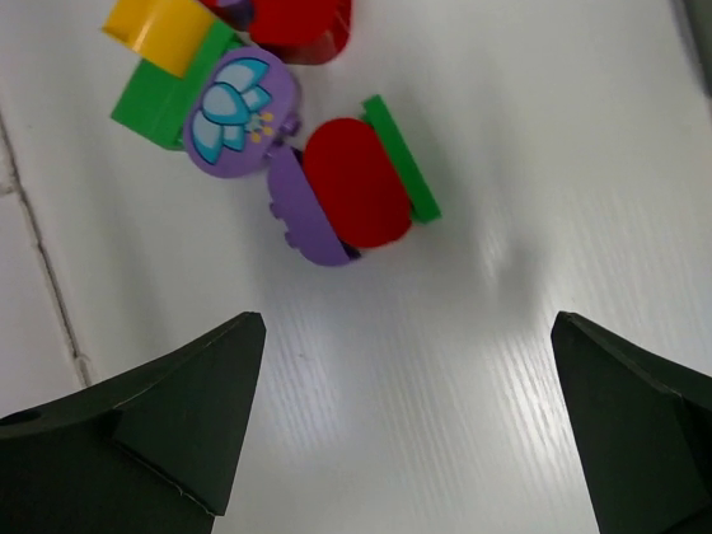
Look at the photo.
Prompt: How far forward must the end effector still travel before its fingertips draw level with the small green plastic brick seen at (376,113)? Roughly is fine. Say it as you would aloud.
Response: Twelve centimetres.

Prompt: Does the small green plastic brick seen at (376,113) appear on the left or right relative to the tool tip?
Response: Left.

